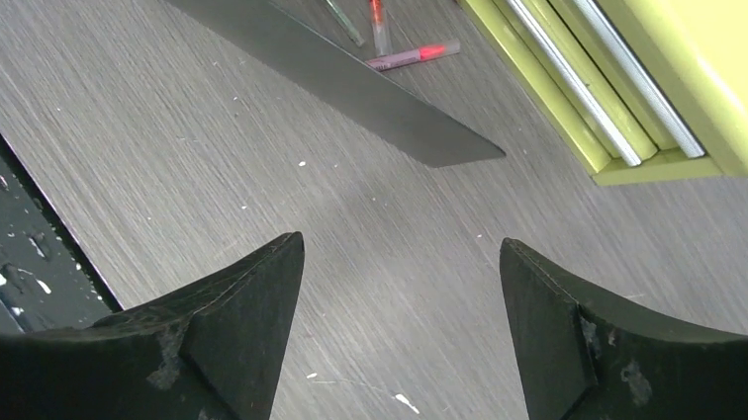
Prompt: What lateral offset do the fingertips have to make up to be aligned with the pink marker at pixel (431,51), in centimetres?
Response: 2.5 to the right

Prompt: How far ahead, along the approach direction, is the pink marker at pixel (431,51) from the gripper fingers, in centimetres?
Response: 26.8

